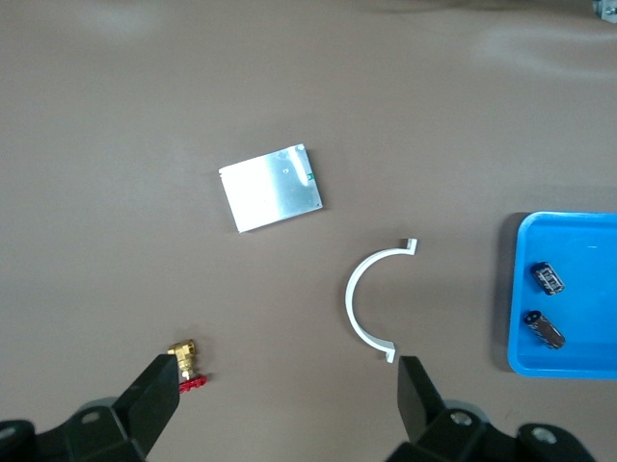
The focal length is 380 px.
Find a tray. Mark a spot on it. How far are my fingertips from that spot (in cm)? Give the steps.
Where the fingertips would meet: pixel (288, 376), depth ≈ 16.4 cm
Tray: pixel (578, 298), depth ≈ 60.9 cm
Forward = object depth − fingertip depth = 60.9 − 16.4 = 44.5 cm
Right of the fingertips ≈ 45.0 cm
Down from the fingertips ≈ 4.3 cm
Straight-line distance = √(forward² + right² + down²) = √(44.5² + 45.0² + 4.3²) = 63.4 cm
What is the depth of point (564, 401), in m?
0.624
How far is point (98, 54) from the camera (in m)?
0.571
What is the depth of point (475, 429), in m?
0.099
